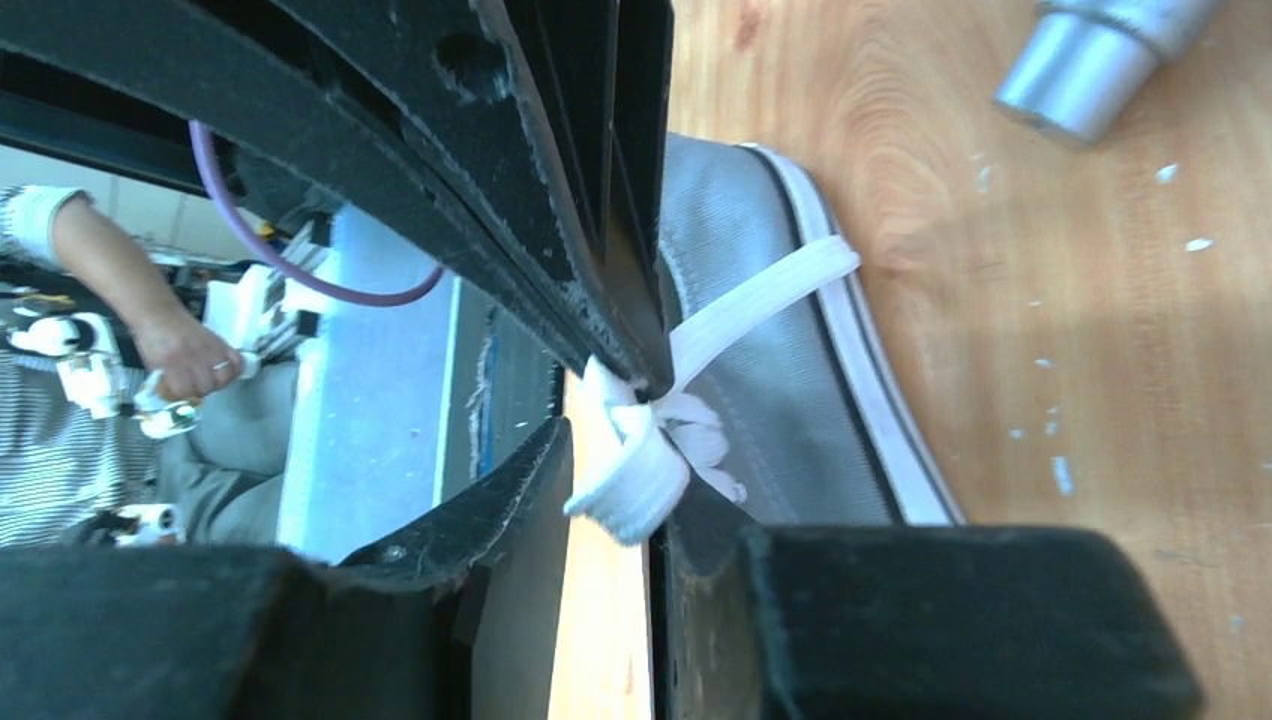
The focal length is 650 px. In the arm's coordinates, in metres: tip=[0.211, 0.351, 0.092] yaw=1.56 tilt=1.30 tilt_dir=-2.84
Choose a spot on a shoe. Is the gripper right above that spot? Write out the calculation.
Shoe: at (783, 419)
Spot straight below the gripper: (804, 462)
Error right in the image ≈ 0.017 m, after correcting for the viewing angle (in raw pixels, the point is left of the landing spot)
Error up in the image ≈ 0.007 m
Image right, in the arm's axes = (cos(yaw), sin(yaw)) = (cos(1.56), sin(1.56)) = (0.011, 1.000)
Image up, in the arm's axes = (-sin(yaw), cos(yaw)) = (-1.000, 0.011)
Move = error right × image right + error up × image up = 0.017 × (0.011, 1.000) + 0.007 × (-1.000, 0.011) = (-0.007, 0.017) m
Goal = tip + move = (0.211, 0.351) + (-0.007, 0.017) = (0.204, 0.368) m
Length of the move = √((-0.007)² + 0.017²) = 0.018 m
Lined up (within 0.02 m)? 0.018 < 0.02, so yes
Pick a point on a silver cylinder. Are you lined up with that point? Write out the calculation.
Silver cylinder: at (1101, 44)
Spot straight below the gripper: (804, 462)
Error right in the image ≈ 0.098 m
Error up in the image ≈ 0.076 m
Image right, in the arm's axes = (cos(yaw), sin(yaw)) = (cos(1.56), sin(1.56)) = (0.011, 1.000)
Image up, in the arm's axes = (-sin(yaw), cos(yaw)) = (-1.000, 0.011)
Move = error right × image right + error up × image up = 0.098 × (0.011, 1.000) + 0.076 × (-1.000, 0.011) = (-0.075, 0.099) m
Goal = tip + move = (0.211, 0.351) + (-0.075, 0.099) = (0.136, 0.450) m
Length of the move = √((-0.075)² + 0.099²) = 0.124 m
Lined up (within 0.02 m)? 0.124 ≥ 0.02, so no
